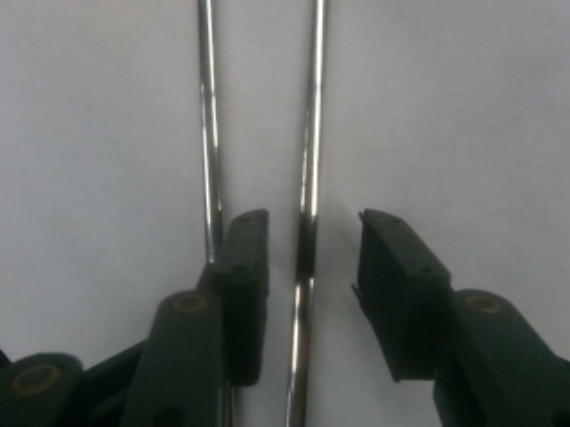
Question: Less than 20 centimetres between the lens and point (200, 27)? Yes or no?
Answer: yes

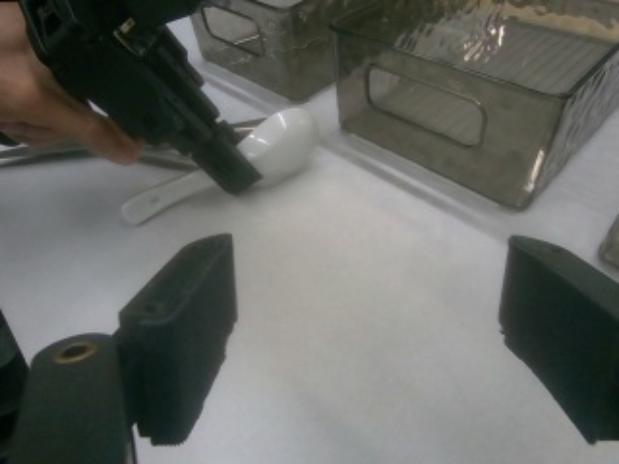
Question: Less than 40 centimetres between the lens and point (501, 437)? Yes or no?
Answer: yes

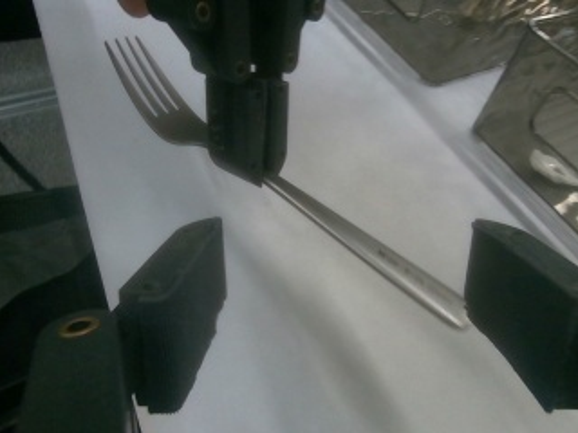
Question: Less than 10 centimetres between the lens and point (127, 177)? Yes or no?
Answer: no

